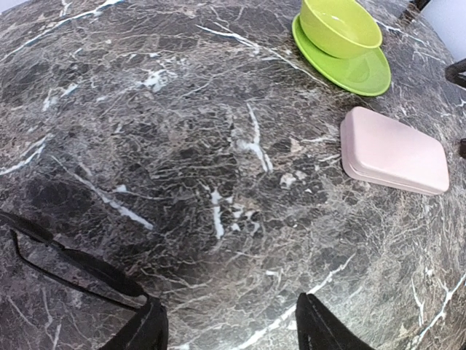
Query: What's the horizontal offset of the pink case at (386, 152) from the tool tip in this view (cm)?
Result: 15.6 cm right.
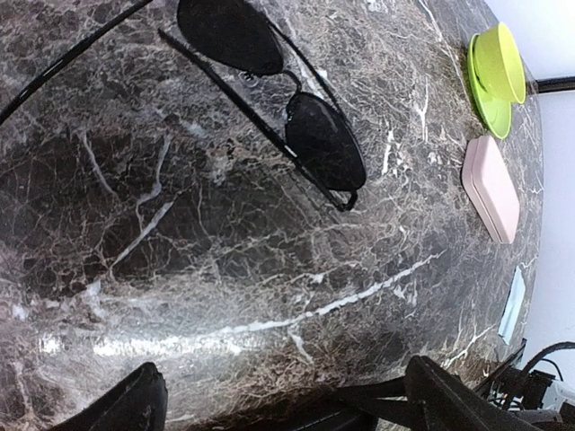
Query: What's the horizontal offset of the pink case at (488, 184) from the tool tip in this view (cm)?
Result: 22.4 cm right.
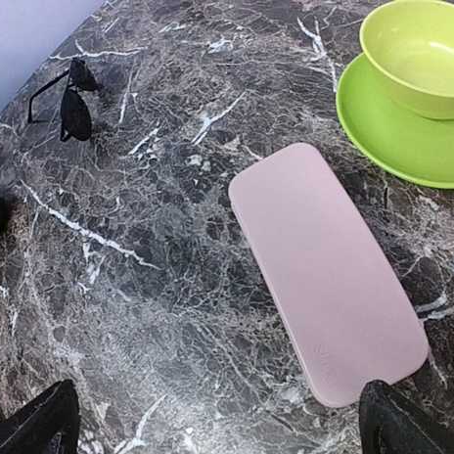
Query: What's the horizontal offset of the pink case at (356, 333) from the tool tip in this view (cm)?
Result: 7.3 cm right.
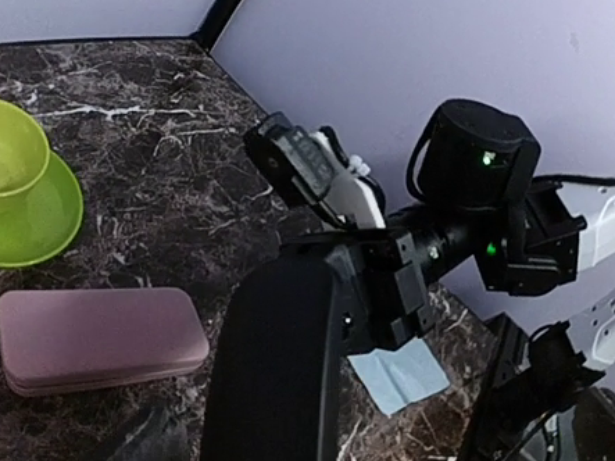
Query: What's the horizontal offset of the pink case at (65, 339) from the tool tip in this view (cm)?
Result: 21.4 cm left.
